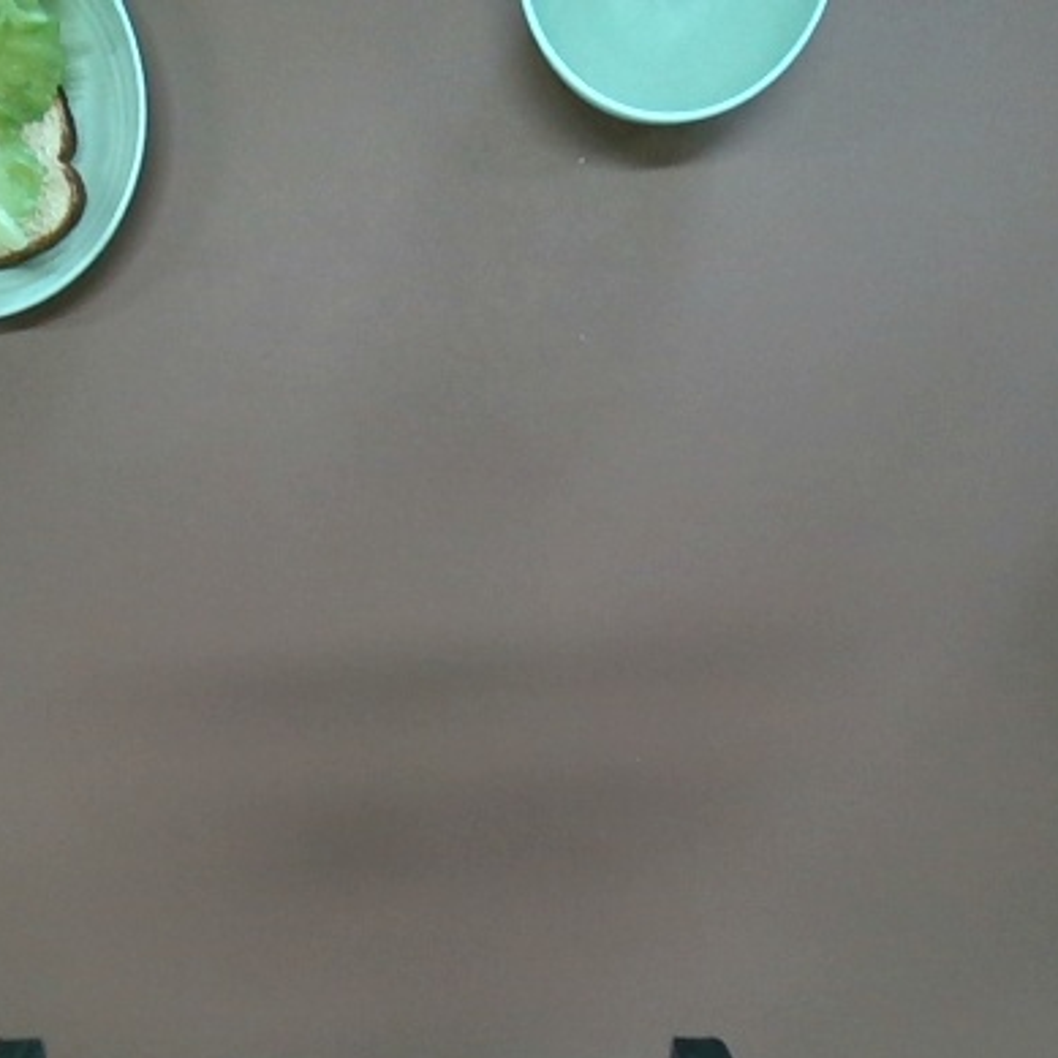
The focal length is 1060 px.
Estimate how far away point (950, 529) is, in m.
0.536
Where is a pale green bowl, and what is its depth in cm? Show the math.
Location: (651, 61)
Edge pixels: (550, 62), (792, 62)
Size in the image = 792 - 550 = 242 px
Physical size ~ 10.4 cm
Distance from the camera = focal length * physical size / size in the image = 1060 * 10.4 / 242 = 45.6 cm
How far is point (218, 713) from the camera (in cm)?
57.5
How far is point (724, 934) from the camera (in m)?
0.592
